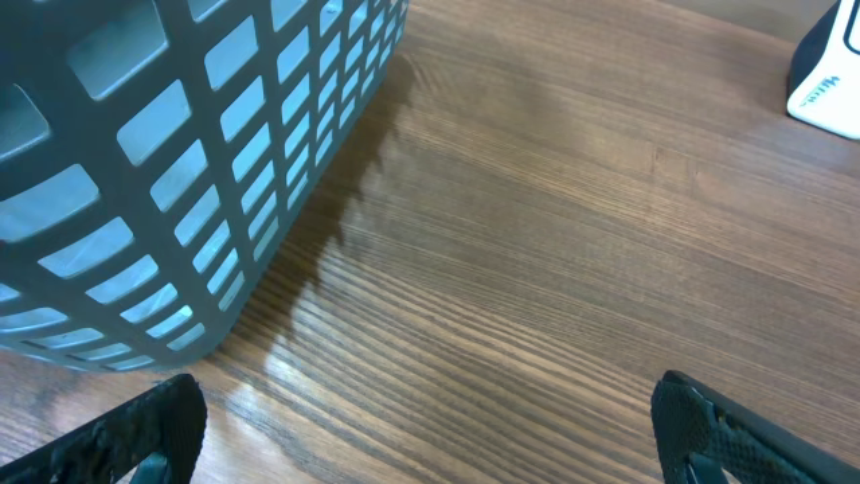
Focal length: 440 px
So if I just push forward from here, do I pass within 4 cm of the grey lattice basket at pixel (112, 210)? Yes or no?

No

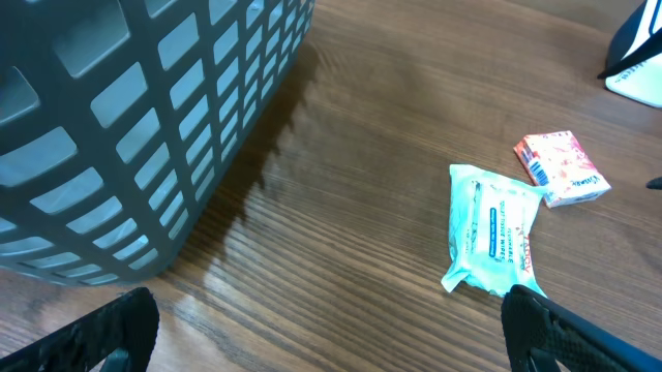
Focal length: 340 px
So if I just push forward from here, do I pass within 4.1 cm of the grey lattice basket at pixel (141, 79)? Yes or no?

No

